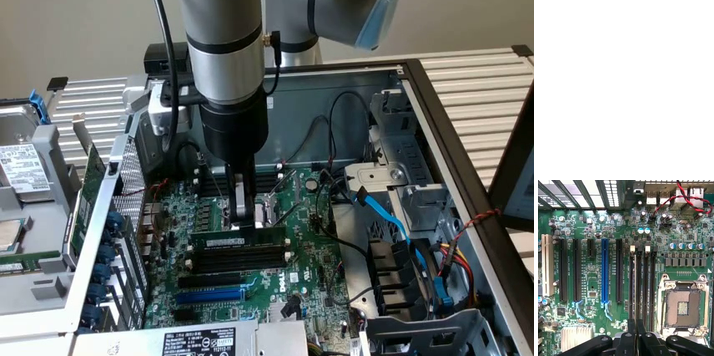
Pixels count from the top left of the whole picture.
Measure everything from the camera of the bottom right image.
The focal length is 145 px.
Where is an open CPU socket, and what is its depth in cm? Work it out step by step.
Pixel: (683, 306)
Opposite edges: (683, 327), (683, 289)
Size in pixels = 327 - 289 = 38 px
Actual size: about 5.9 cm
Depth = focal length * actual size / size in pixels = 145 * 5.9 / 38 = 22.5 cm
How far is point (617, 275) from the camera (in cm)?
20.6
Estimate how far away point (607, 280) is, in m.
0.208
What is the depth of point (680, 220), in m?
0.210
